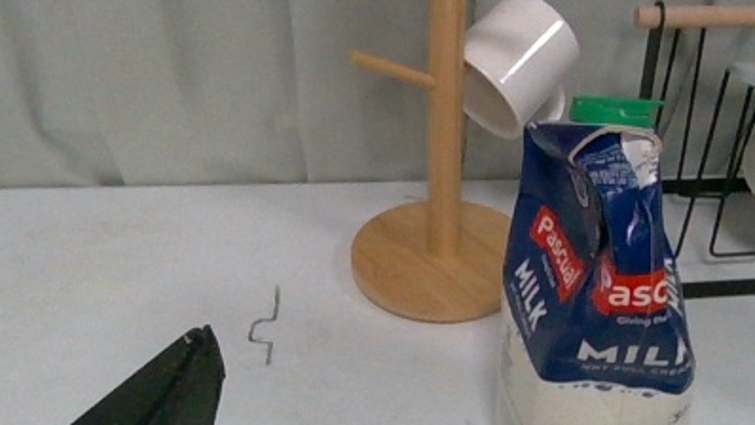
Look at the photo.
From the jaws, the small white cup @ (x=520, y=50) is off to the right as seen in the photo.
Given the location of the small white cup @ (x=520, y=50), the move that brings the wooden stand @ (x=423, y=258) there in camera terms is 60 mm to the right, 131 mm up and 54 mm back.
